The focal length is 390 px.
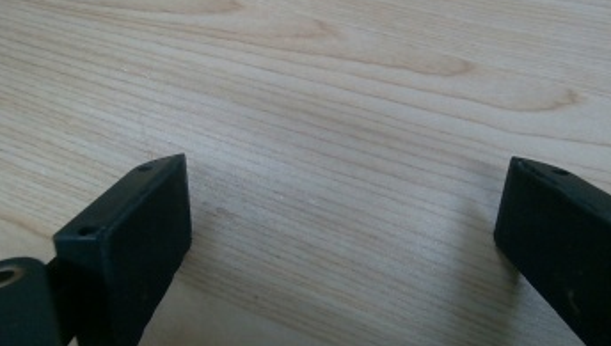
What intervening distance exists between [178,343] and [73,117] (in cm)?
7.6

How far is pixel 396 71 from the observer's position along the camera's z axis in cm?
12.5

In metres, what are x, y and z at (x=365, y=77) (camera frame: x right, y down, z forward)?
(0.019, -0.031, 0.124)

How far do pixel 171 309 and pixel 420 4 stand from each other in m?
0.13

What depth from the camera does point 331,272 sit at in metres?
0.10

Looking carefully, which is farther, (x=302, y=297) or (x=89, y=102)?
(x=89, y=102)

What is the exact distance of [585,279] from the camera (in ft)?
0.22

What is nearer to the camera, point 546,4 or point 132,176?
point 132,176

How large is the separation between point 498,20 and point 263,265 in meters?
0.12

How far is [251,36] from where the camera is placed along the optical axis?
13.3 centimetres

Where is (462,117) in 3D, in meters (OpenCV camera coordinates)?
(0.048, -0.017, 0.117)

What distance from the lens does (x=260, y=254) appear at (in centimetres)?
9.9

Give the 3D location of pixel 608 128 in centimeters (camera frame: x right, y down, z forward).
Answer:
(9.1, -1.3, 11.5)

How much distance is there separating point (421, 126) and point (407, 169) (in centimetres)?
1.6

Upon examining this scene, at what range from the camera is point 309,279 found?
0.317 feet

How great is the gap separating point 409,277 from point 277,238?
34 mm

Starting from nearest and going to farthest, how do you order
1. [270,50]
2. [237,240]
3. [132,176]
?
[132,176], [237,240], [270,50]

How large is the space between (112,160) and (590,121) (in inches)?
5.63

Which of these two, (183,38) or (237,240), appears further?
(183,38)

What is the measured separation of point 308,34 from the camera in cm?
13.3

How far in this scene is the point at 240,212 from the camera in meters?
0.10

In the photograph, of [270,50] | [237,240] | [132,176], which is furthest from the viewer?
[270,50]

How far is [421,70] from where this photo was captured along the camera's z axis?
0.12 metres
